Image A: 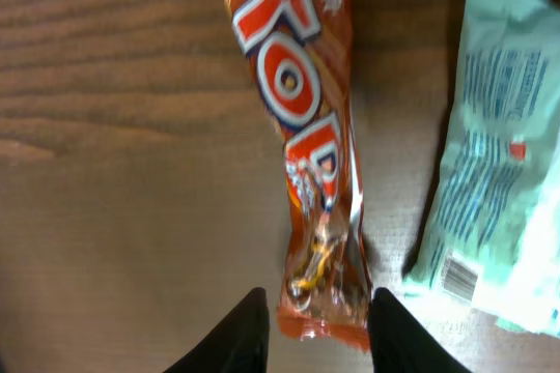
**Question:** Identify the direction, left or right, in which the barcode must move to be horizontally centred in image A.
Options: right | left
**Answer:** left

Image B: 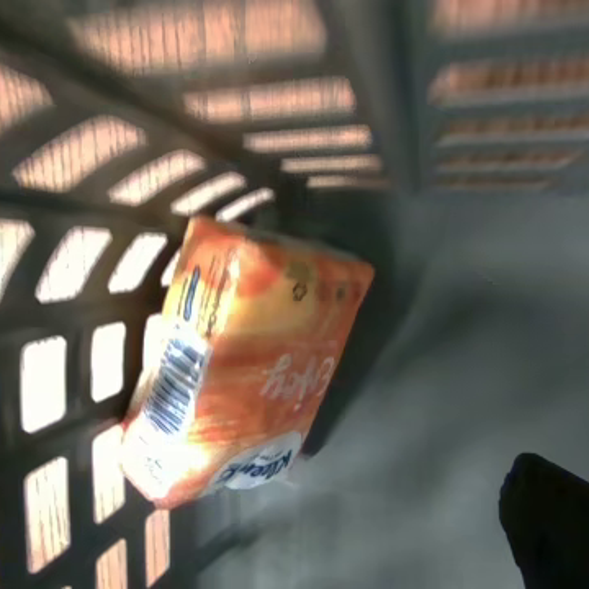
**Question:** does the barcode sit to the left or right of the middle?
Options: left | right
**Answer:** left

